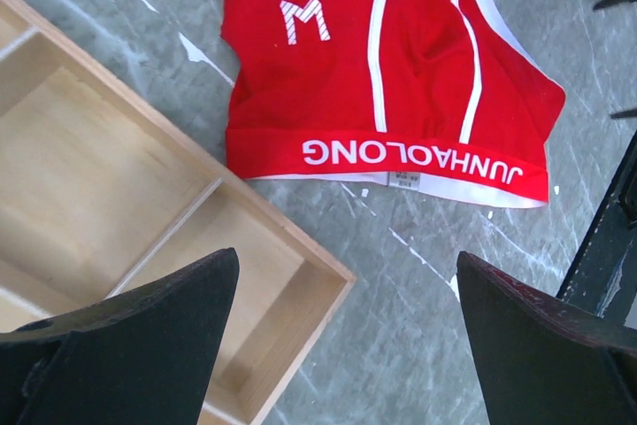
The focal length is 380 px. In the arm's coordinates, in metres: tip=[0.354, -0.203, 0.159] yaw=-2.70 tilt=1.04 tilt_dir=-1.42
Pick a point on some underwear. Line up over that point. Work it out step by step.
Underwear: pixel (395, 93)
Going straight down, the gripper lands at: (265, 252)
Error right in the image ≈ 0.099 m
Error up in the image ≈ 0.133 m
Image right, in the arm's axes = (cos(yaw), sin(yaw)) = (cos(-2.70), sin(-2.70)) = (-0.904, -0.427)
Image up, in the arm's axes = (-sin(yaw), cos(yaw)) = (0.427, -0.904)
Move = error right * image right + error up * image up = 0.099 * (-0.904, -0.427) + 0.133 * (0.427, -0.904) = (-0.033, -0.163) m
Target = tip + move = (0.354, -0.203) + (-0.033, -0.163) = (0.321, -0.366) m
Length of the move = sqrt((-0.033)^2 + (-0.163)^2) = 0.166 m
Lined up before the move (within 0.02 m)? 0.166 >= 0.02, so no
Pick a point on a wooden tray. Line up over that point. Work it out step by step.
Wooden tray: pixel (116, 203)
Going straight down, the gripper lands at: (265, 252)
Error right in the image ≈ -0.095 m
Error up in the image ≈ 0.031 m
Image right, in the arm's axes = (cos(yaw), sin(yaw)) = (cos(-2.70), sin(-2.70)) = (-0.904, -0.427)
Image up, in the arm's axes = (-sin(yaw), cos(yaw)) = (0.427, -0.904)
Move = error right * image right + error up * image up = -0.095 * (-0.904, -0.427) + 0.031 * (0.427, -0.904) = (0.099, 0.013) m
Target = tip + move = (0.354, -0.203) + (0.099, 0.013) = (0.453, -0.190) m
Length of the move = sqrt(0.099^2 + 0.013^2) = 0.100 m
Lined up before the move (within 0.02 m)? 0.100 >= 0.02, so no
